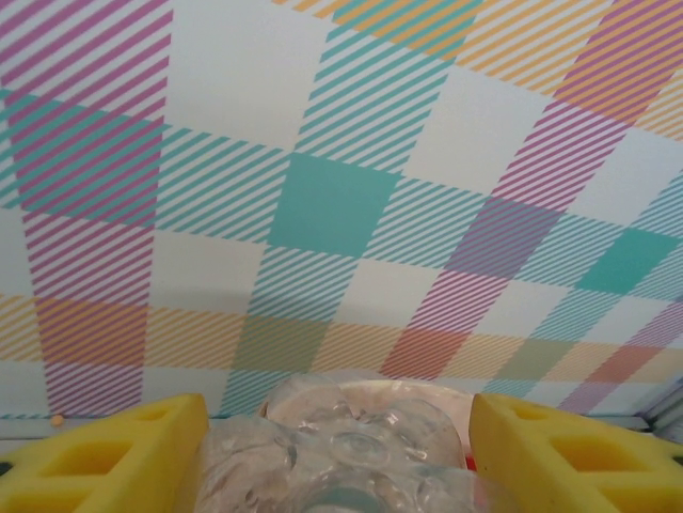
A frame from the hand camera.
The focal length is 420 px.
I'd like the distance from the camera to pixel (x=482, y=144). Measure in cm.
About 32.5 cm.

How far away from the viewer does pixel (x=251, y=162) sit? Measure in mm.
Approximately 300 mm.

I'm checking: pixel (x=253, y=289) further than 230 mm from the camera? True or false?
true

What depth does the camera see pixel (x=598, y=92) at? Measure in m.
About 0.313 m from the camera.

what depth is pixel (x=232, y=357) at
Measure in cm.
43.9 cm from the camera.

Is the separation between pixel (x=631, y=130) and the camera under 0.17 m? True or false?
false

